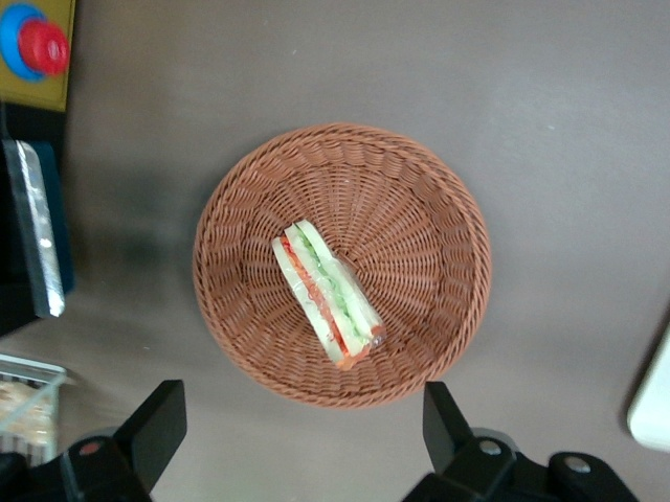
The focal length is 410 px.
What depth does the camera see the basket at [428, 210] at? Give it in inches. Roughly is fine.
The basket at [428, 210] sits about 17 inches away.
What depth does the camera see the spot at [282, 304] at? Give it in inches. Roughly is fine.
The spot at [282, 304] sits about 18 inches away.
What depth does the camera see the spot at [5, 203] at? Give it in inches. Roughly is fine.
The spot at [5, 203] sits about 14 inches away.
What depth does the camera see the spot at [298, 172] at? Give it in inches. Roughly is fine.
The spot at [298, 172] sits about 16 inches away.
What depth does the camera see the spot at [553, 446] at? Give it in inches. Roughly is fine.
The spot at [553, 446] sits about 20 inches away.
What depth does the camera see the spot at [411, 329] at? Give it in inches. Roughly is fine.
The spot at [411, 329] sits about 18 inches away.
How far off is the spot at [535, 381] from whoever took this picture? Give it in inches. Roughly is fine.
Around 19 inches.
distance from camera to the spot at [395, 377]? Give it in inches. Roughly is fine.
Around 17 inches.
